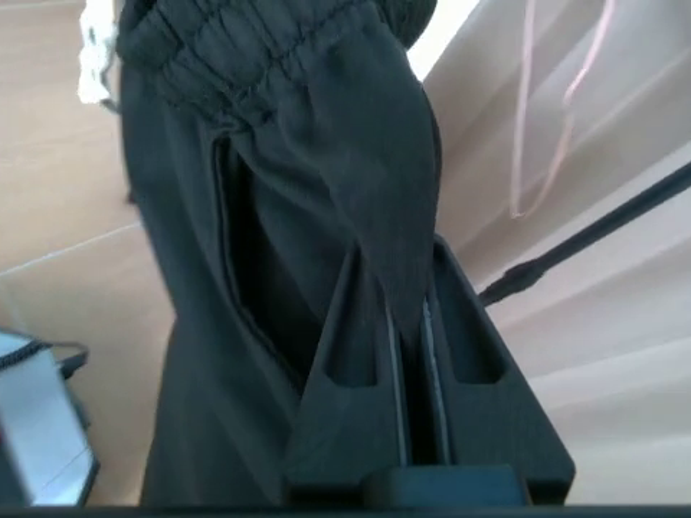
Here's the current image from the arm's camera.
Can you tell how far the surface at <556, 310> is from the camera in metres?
0.959 metres

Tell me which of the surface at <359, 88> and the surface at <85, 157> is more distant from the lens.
the surface at <85, 157>

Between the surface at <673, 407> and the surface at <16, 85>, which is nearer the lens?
the surface at <673, 407>

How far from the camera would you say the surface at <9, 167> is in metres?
1.192 metres

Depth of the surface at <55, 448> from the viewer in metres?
0.779 metres

